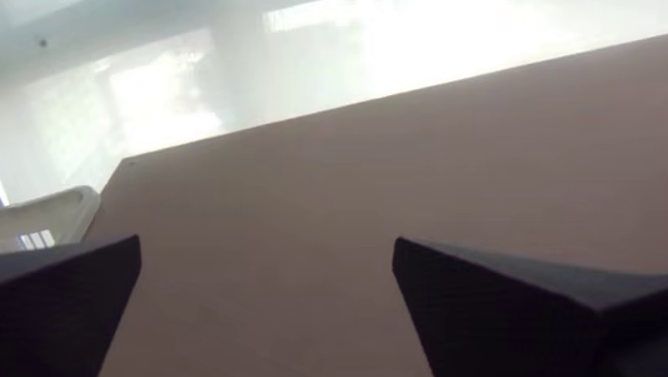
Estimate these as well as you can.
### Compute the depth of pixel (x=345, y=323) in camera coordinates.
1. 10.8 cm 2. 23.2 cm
2

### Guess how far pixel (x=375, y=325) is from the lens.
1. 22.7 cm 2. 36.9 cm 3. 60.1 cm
1

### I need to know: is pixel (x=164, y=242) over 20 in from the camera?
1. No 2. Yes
1

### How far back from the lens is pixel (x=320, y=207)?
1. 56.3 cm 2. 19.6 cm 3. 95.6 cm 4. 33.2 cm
4

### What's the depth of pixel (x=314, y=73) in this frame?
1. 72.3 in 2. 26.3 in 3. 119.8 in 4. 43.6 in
2

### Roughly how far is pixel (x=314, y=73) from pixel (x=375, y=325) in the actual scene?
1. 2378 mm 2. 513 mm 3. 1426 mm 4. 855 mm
2

